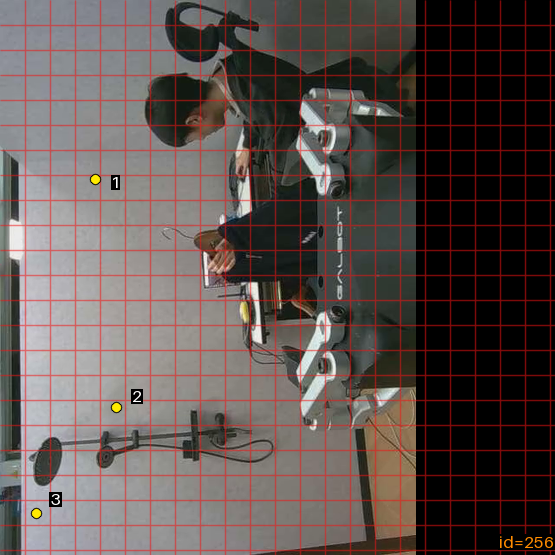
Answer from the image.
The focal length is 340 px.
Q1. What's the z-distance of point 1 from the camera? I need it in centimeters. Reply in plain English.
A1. The camera sees point 1 at a depth of 226 centimeters.

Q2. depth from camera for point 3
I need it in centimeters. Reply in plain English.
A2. Looking through the camera, point 3 is about 204 centimeters away.

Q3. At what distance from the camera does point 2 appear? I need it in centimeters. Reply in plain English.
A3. In camera coordinates, point 2 has a depth of 213 centimeters.

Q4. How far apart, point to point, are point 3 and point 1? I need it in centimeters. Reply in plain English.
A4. Straight-line distance, point 3 to point 1: 211 centimeters.

